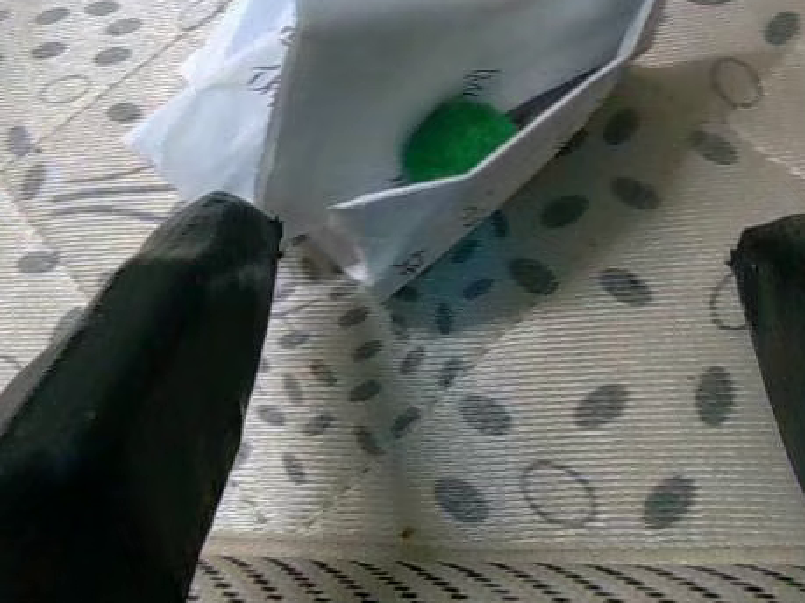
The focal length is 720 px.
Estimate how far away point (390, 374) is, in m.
0.107
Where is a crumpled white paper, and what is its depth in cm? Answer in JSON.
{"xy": [434, 53], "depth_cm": 11.1}
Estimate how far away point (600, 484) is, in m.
0.092
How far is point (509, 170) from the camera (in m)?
0.107
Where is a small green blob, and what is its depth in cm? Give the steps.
Position in the image: (456, 135)
Edges: (404, 177), (493, 107)
Size in the image = sqrt((493 - 404)^2 + (177 - 107)^2) = 113 px
Physical size: about 1.9 cm
Depth = focal length * physical size / size in the image = 720 * 1.9 / 113 = 12.1 cm
